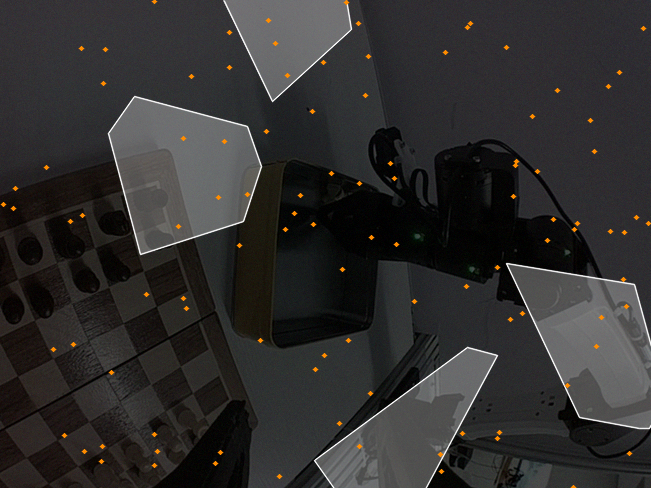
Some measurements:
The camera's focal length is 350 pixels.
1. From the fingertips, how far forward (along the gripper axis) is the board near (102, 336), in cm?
10.0
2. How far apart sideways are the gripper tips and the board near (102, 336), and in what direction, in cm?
left: 15.5
